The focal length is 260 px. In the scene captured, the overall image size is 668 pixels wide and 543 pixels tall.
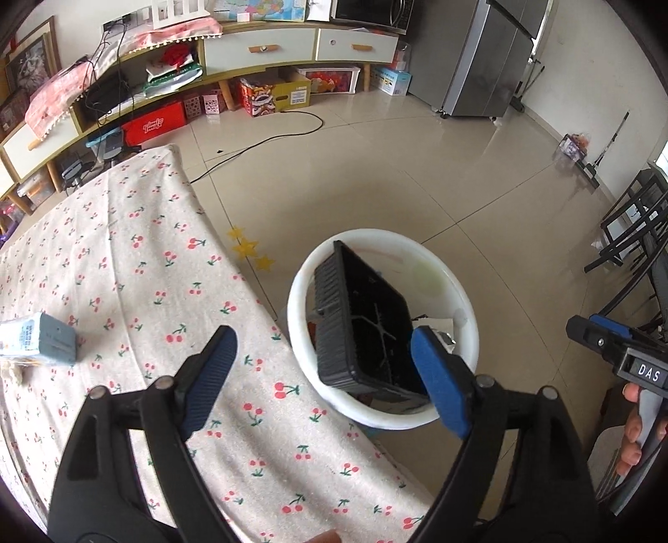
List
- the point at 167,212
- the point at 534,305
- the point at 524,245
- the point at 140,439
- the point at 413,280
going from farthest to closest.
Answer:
the point at 524,245 → the point at 534,305 → the point at 413,280 → the point at 167,212 → the point at 140,439

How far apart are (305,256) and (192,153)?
582 millimetres

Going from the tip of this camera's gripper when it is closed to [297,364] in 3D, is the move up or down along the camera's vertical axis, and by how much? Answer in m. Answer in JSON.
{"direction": "down", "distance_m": 0.037}

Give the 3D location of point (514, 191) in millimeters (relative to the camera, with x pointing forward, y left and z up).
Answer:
(885, -856, 314)

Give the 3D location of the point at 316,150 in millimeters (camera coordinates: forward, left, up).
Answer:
(812, 21, 377)

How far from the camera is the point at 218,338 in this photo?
0.315ft

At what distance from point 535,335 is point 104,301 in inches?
35.83

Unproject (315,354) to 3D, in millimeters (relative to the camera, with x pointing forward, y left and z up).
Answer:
(165, 5, -62)

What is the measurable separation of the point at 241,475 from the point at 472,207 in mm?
923

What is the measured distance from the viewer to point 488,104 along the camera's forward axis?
3.800 feet

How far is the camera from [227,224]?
0.615 m

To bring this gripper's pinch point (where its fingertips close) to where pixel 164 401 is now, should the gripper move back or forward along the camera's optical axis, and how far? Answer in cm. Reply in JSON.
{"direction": "back", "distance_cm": 7.2}

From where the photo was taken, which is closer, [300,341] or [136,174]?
[300,341]

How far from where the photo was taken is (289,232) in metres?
0.621

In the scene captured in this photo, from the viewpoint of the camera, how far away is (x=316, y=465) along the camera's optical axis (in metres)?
0.133

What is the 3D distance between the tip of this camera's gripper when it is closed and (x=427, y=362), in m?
0.058

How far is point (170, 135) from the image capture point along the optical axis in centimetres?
82.4

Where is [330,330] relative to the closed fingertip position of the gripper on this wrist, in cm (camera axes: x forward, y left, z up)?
(2.6, -0.5, -0.8)

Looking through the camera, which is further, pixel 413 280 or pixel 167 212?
pixel 413 280

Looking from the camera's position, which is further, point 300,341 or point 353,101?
point 353,101

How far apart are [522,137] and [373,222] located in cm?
180.8

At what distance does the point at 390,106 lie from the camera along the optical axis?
111.8cm

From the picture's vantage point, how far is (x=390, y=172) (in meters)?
0.796

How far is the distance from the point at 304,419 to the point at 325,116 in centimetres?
108.1

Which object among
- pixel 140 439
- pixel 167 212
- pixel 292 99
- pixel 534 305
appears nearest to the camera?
pixel 140 439

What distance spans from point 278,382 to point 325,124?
99.1 centimetres

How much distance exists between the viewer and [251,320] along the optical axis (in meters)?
0.185
